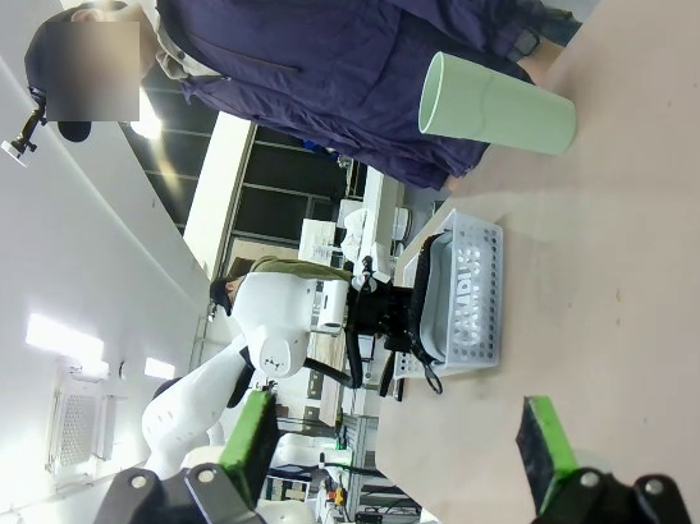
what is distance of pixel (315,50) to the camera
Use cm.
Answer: It's about 62.0 centimeters away.
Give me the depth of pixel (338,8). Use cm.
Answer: The depth is 57.8 centimeters.
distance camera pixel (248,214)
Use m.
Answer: The depth is 5.221 meters.
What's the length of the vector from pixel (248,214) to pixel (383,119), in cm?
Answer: That's roughly 469.9 centimeters.
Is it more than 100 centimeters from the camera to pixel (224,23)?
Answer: nope
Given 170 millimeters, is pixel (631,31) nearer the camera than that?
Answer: nope
